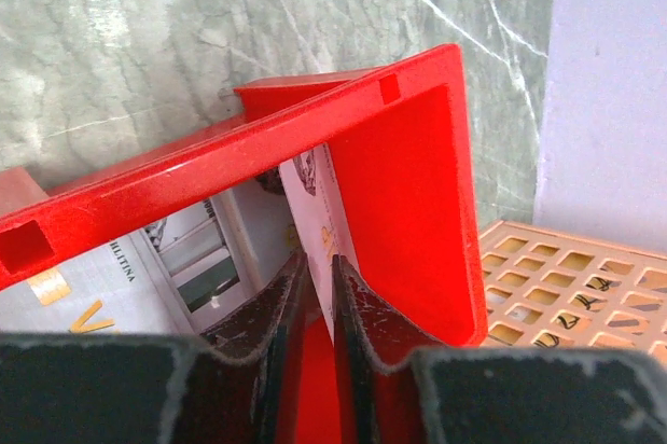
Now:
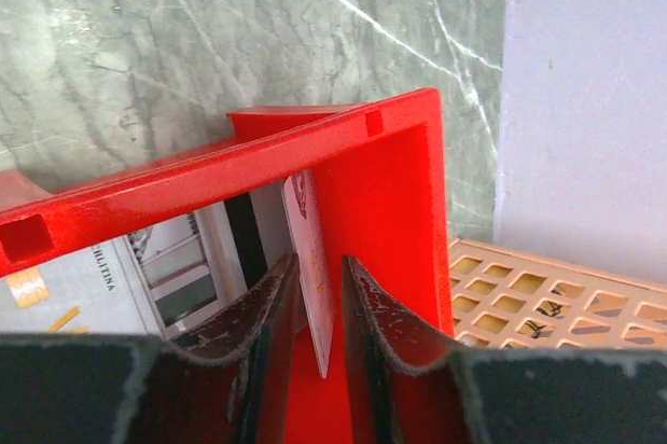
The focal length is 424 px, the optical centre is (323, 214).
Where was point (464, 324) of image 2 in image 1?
[516, 297]
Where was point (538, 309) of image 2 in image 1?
[587, 285]
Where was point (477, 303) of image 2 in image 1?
[527, 278]
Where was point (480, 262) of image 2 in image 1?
[525, 242]
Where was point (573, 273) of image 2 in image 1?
[621, 252]
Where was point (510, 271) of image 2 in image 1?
[557, 250]
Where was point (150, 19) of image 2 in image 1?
[246, 0]
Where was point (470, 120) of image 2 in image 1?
[516, 105]
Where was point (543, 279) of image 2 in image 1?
[591, 258]
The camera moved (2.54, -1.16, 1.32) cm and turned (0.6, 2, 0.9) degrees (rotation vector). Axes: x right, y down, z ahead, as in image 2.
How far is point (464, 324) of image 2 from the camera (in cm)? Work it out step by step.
In image 1: (516, 297)
Lens distortion: small
Without the rotation = (516, 297) rotated by (-0.6, -2, -0.9) degrees = (500, 297)
Disparity in x = 500 - 464 = 36 px
Pixels from centre = 500 - 323 = 177 px
Depth = (focal length × move right - pixels from centre × move ahead) / disparity = (424 × 2.54 - 177 × 1.32) / 36 = (1076.96 - 233.64) / 36 = 843.32 / 36 = 23.4 cm
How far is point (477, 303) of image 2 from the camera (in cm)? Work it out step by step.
In image 1: (527, 278)
Lens distortion: small
Without the rotation = (527, 278) rotated by (-0.6, -2, -0.9) degrees = (510, 278)
Disparity in x = 510 - 477 = 33 px
Pixels from centre = 510 - 323 = 187 px
Depth = (focal length × move right - pixels from centre × move ahead) / disparity = (424 × 2.54 - 187 × 1.32) / 33 = (1076.96 - 246.84) / 33 = 830.12 / 33 = 25.2 cm
